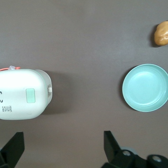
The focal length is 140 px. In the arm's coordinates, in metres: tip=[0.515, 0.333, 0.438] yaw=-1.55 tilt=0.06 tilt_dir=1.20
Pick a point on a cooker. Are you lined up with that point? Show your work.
Cooker: at (17, 94)
Going straight down, the gripper lands at: (77, 84)
Gap right in the picture ≈ -0.178 m
Gap up in the picture ≈ -0.005 m
Picture right, in the arm's axes = (cos(yaw), sin(yaw)) = (cos(-1.55), sin(-1.55)) = (0.021, -1.000)
Picture up, in the arm's axes = (-sin(yaw), cos(yaw)) = (1.000, 0.021)
Move = gap right × picture right + gap up × picture up = -0.178 × (0.021, -1.000) + (-0.005) × (1.000, 0.021) = (-0.009, 0.178) m
New position = tip + move = (0.515, 0.333) + (-0.009, 0.178) = (0.506, 0.511) m
Length of the move = √((-0.009)² + 0.178²) = 0.178 m
Lined up (within 0.02 m)? 0.178 ≥ 0.02, so no
